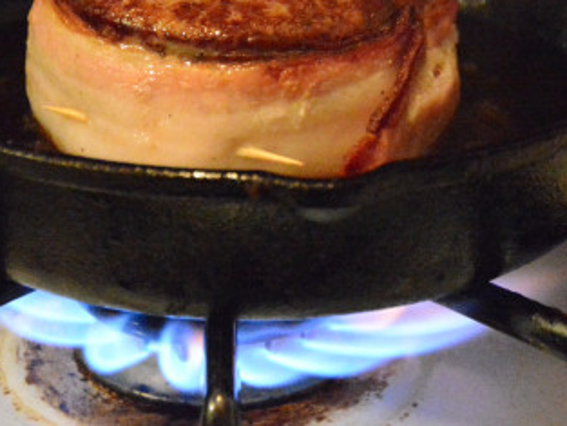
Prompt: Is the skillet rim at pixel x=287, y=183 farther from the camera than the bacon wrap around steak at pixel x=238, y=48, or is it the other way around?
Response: The bacon wrap around steak is further away.

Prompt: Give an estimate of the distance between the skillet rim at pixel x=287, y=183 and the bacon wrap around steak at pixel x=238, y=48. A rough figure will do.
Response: They're about 0.07 metres apart.

